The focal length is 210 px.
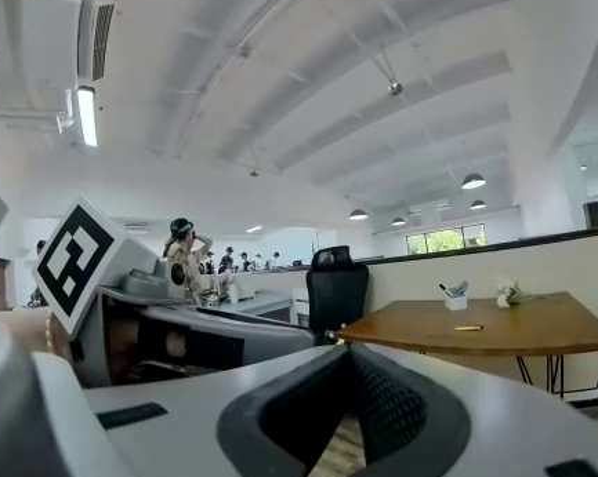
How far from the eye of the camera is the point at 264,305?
1774 mm

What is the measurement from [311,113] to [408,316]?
3.83 metres

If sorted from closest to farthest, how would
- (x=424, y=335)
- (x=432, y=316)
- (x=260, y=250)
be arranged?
(x=424, y=335)
(x=432, y=316)
(x=260, y=250)

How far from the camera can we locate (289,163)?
203.46 inches

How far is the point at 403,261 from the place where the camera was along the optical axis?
1.21 meters

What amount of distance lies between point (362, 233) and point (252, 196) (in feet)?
11.00

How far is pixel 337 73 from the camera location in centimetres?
241.9

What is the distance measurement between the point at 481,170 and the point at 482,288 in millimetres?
5857

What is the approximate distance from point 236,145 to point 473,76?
4.59 m

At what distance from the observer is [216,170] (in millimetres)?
4818

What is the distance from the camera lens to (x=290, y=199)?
229.51 inches

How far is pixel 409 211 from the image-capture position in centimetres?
572.4

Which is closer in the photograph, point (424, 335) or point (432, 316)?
point (424, 335)

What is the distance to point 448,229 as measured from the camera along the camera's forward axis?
5160 mm

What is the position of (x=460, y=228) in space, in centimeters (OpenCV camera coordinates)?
(478.8, -32.9, 501.8)

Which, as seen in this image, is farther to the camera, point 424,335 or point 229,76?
point 229,76

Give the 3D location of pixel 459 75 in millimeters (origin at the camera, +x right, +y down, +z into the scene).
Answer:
(2400, -2733, 2183)
